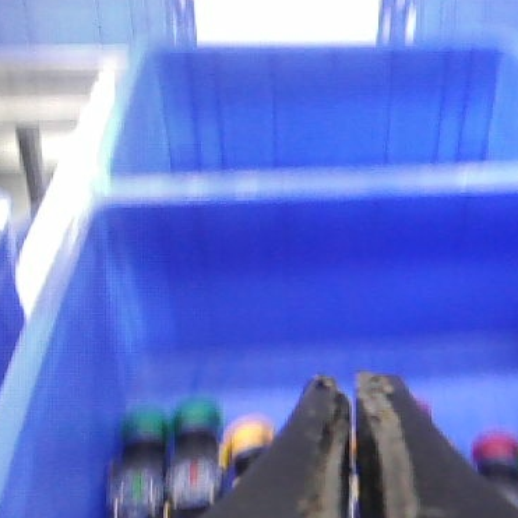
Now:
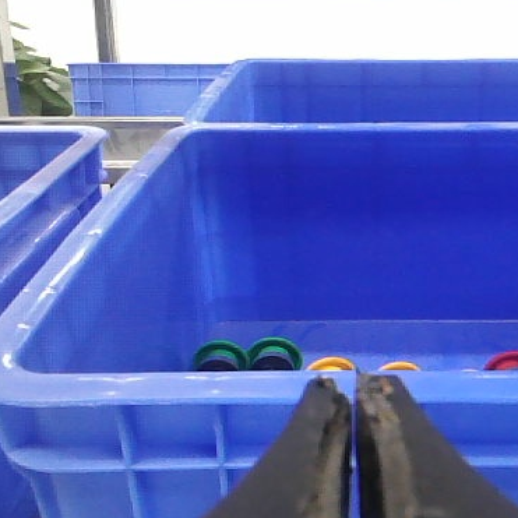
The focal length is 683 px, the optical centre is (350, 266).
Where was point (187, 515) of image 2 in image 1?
out of view
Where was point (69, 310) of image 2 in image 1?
[6, 508]
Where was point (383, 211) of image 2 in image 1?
[293, 263]
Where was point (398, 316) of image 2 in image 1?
[312, 345]
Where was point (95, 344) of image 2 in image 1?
[31, 508]
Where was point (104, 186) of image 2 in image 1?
[15, 271]
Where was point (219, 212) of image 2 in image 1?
[134, 272]
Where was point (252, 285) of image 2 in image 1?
[171, 329]
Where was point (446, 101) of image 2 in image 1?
[355, 87]
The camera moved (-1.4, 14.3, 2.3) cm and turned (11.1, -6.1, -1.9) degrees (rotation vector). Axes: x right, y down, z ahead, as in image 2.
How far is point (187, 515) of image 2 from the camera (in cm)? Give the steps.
In image 1: out of view, so can't triangulate
Depth ≈ 23.0 cm
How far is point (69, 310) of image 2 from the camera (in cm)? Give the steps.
In image 1: (6, 508)
Lens distortion: small
With the camera's turn undone = (6, 508) rotated by (-11.1, 6.1, 1.9) degrees = (57, 642)
Disparity in y = 642 - 310 = 332 px
Pixels from centre = 642 - 266 = 376 px
Depth = (focal length × move down - pixels from centre × move ahead) / disparity = (683 × 14.3 - 376 × 2.3) / 332 = (9766.9 - 864.8) / 332 = 8902.1 / 332 = 26.8 cm
